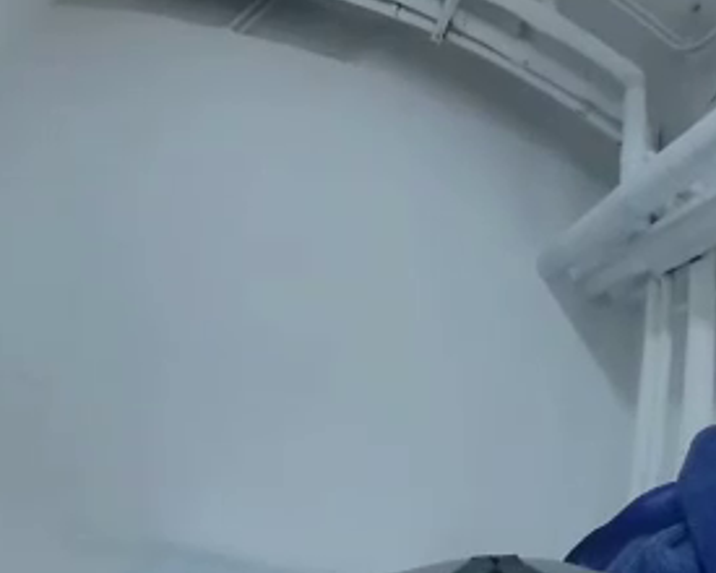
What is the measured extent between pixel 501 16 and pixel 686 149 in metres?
1.105

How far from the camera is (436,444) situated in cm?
118.7

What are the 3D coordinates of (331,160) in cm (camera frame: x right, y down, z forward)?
(-10.8, -47.6, 154.4)

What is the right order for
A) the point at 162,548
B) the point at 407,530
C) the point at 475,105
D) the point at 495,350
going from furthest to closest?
1. the point at 475,105
2. the point at 495,350
3. the point at 407,530
4. the point at 162,548

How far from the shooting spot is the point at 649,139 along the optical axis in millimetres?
1129

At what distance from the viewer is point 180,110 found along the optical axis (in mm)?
1556

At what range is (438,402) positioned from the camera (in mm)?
1242

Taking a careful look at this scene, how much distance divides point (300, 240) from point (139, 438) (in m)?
0.791

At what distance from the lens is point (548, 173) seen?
1693mm

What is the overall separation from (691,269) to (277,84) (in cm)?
172.7

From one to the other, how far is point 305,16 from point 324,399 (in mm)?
1764

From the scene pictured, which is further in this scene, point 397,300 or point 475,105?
point 475,105

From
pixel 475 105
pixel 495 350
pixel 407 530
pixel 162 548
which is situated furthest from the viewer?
pixel 475 105

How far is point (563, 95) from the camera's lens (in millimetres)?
1506

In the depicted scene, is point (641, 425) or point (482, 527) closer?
point (641, 425)

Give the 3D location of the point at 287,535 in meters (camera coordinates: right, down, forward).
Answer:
(-0.246, 0.708, 1.049)

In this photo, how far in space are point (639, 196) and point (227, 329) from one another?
1300mm

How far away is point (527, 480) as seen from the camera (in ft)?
3.810

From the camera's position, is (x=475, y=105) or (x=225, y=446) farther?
(x=475, y=105)

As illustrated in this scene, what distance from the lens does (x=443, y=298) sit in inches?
54.52

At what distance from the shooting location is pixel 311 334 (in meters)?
1.283

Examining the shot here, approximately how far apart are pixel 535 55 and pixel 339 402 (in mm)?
1543

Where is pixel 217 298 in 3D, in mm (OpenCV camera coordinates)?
(-445, 29, 1299)
